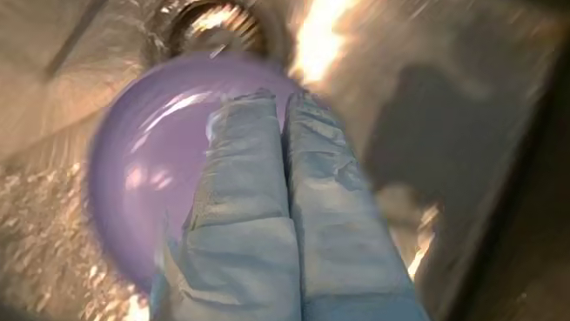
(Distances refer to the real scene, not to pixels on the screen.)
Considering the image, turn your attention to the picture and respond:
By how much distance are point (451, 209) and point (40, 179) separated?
1.109 feet

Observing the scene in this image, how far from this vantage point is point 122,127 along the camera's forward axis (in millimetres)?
457

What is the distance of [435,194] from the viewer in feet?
1.470

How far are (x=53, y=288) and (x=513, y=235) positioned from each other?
1.182ft

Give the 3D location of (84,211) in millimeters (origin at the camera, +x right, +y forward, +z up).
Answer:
(-172, 465, -44)

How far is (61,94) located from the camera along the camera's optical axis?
459 millimetres

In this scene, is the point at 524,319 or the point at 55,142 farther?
the point at 55,142

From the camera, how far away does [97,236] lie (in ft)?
1.492

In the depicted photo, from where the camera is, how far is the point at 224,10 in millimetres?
451

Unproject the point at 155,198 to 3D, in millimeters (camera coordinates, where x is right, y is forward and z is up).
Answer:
(-109, 460, -32)

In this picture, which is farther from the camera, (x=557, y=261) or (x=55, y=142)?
(x=55, y=142)

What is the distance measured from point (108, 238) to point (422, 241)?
0.251 metres

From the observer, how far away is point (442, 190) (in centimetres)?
44.8

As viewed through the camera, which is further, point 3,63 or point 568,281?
point 3,63

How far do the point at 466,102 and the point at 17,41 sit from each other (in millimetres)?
373

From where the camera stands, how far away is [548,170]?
0.383 meters

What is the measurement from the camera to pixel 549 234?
0.346 m

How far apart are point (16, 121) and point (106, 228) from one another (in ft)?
0.407

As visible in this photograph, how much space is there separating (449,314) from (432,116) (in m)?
0.149

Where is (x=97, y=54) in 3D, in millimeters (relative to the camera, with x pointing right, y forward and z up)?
(-158, 456, 90)

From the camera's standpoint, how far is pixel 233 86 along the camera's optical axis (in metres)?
0.441
